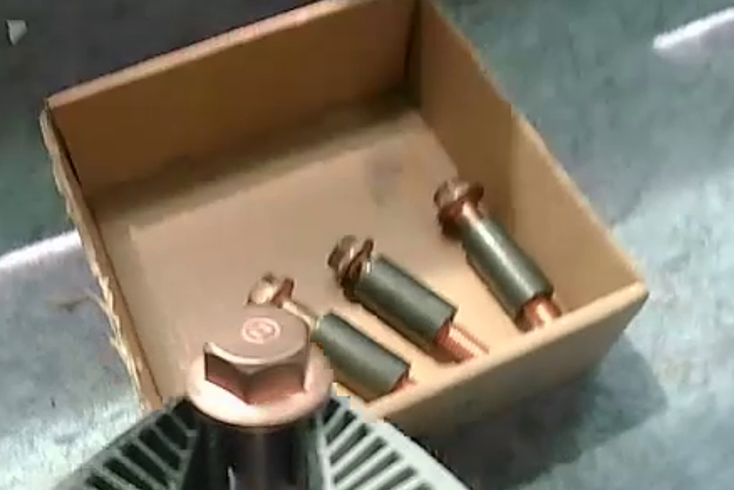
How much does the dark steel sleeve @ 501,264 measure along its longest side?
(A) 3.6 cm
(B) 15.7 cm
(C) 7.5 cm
(A)
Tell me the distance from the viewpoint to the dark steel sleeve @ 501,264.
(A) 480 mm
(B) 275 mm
(B)
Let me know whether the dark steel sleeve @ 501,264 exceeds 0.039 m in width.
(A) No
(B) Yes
(A)
